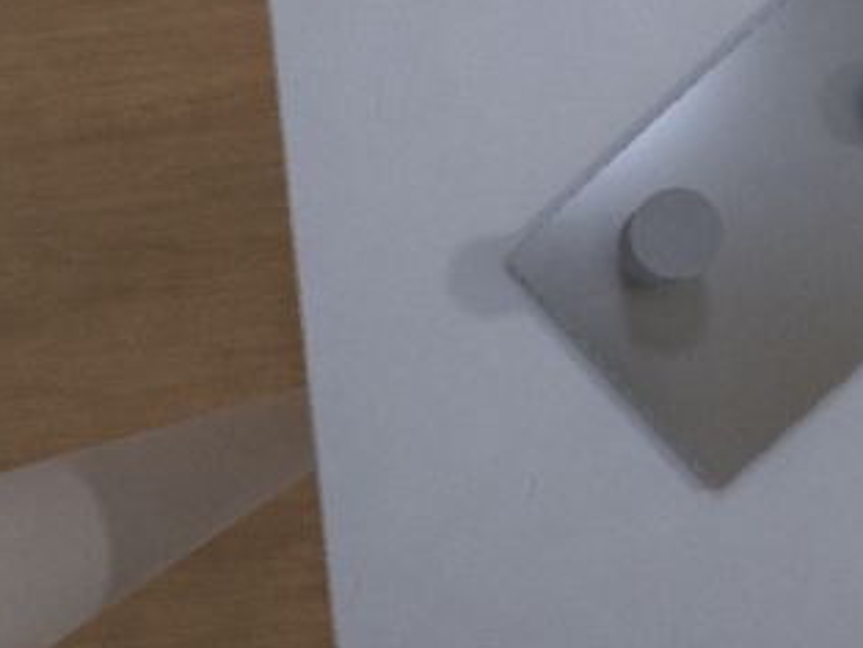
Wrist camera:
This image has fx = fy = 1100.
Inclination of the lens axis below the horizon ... 85°
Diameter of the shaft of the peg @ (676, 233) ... 0.029 metres
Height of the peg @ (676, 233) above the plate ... 0.052 metres
